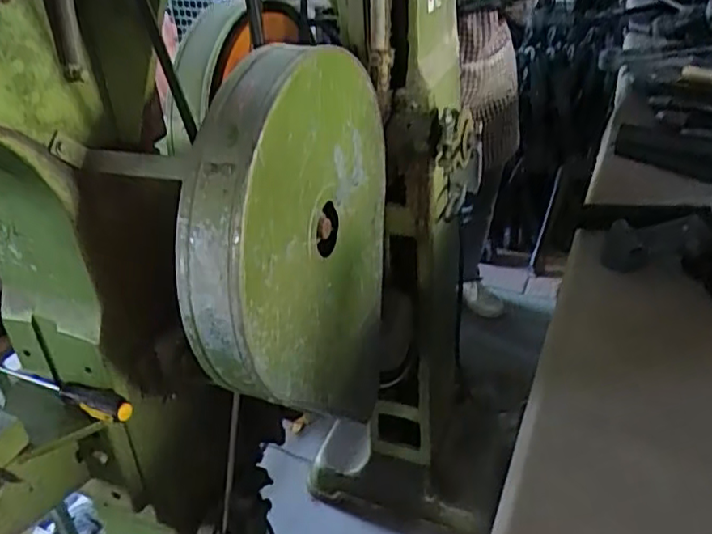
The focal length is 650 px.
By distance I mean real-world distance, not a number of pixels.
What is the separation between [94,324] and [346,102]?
392 mm

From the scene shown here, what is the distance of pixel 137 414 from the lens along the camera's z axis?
0.787 metres

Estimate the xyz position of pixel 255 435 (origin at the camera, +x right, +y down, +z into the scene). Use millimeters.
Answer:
(-176, 294, 1120)

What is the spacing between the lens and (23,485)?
705 mm

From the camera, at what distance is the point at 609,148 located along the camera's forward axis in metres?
1.568

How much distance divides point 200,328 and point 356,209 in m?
0.321

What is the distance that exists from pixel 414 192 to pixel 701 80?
1.066 m

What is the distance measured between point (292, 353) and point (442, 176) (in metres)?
0.523

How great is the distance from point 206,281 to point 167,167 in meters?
0.119

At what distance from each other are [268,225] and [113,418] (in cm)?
31.2

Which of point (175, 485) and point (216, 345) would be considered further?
point (175, 485)

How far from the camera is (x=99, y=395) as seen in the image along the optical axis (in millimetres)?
759

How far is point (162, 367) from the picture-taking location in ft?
2.641

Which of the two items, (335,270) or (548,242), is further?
(548,242)

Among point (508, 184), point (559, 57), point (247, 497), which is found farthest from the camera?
point (559, 57)

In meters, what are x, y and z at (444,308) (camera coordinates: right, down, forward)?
(0.185, 0.087, 1.364)

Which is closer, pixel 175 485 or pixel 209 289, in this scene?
pixel 209 289

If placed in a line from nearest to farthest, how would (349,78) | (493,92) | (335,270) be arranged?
(349,78)
(335,270)
(493,92)

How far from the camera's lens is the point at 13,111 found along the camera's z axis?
0.601 metres

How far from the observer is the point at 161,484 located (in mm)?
949

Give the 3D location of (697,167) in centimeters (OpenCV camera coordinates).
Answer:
(77.9, -22.6, 151.1)

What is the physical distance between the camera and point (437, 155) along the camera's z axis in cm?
104.4

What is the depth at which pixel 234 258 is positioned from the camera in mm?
605
